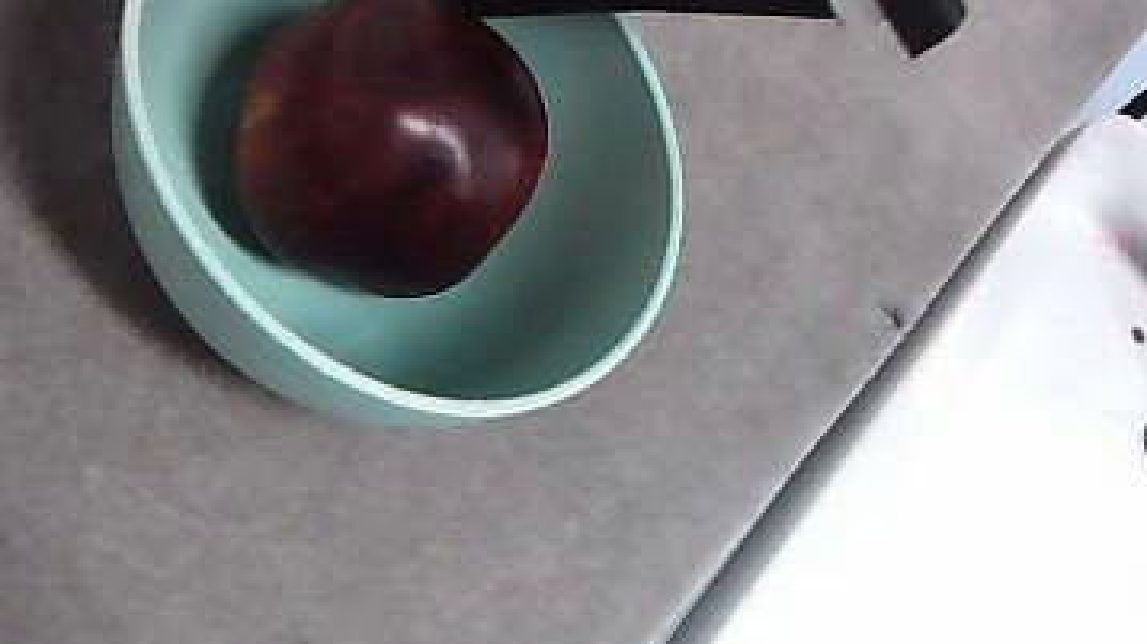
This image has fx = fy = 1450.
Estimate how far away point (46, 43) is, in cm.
30.5
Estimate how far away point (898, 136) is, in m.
0.43
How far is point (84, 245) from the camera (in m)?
0.30
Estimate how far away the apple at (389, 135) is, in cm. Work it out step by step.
Real size ≈ 5.9 cm
Endpoints: (320, 274), (455, 5)
Size in the image = √((455 - 320)² + (274 - 5)²) = 301 px
Distance from the camera = focal length · real size / size in the image = 1450 · 5.9 / 301 = 28.4 cm
